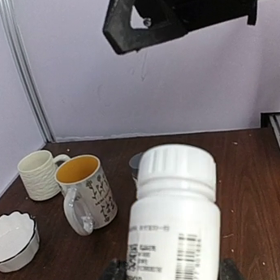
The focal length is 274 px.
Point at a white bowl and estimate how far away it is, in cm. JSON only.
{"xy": [6, 240], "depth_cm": 46.2}
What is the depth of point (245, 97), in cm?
73.4
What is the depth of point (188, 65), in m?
0.720
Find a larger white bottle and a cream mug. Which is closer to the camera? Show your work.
Larger white bottle: pixel (172, 233), depth ≈ 7.9 cm
Cream mug: pixel (40, 174), depth ≈ 56.0 cm
Comparison: 7.9 < 56.0
Closer: larger white bottle
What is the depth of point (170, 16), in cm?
16.3
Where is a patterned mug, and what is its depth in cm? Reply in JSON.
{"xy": [85, 192], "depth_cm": 43.8}
